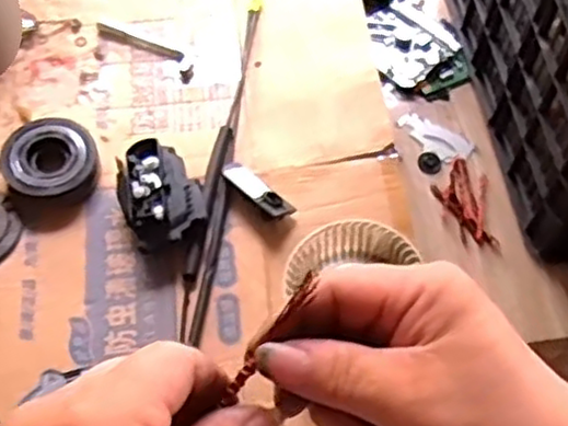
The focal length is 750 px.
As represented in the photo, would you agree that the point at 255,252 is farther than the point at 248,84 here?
No

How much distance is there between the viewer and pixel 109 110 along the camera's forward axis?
0.964 metres

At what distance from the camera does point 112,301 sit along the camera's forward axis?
0.832 metres

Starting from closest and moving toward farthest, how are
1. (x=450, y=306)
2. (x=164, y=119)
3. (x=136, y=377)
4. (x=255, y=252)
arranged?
(x=136, y=377) < (x=450, y=306) < (x=255, y=252) < (x=164, y=119)

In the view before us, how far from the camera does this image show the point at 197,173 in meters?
0.908

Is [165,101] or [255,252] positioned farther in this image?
[165,101]

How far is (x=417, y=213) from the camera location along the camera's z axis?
901 mm

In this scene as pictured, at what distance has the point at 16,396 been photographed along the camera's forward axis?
29.88 inches

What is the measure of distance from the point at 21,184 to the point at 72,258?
10.3 centimetres

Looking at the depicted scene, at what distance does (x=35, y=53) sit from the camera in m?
1.009

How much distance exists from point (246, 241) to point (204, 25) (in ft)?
1.098

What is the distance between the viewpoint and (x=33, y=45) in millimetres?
1014

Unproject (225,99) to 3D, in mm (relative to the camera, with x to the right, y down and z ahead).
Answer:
(-73, -145, 961)

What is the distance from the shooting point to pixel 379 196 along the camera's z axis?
0.870 meters

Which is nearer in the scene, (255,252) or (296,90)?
(255,252)

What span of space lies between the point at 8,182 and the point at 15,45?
0.220 metres

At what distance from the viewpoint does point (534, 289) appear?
853 millimetres

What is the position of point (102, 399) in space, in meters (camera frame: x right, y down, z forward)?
(-0.056, 0.057, 0.237)

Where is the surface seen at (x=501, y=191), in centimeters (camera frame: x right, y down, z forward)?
(26.6, -2.7, 90.5)

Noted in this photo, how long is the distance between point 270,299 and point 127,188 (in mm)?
198

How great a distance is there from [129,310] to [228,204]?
160 millimetres

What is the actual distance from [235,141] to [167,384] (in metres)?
0.690

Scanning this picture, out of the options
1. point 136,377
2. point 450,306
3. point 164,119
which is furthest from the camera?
point 164,119
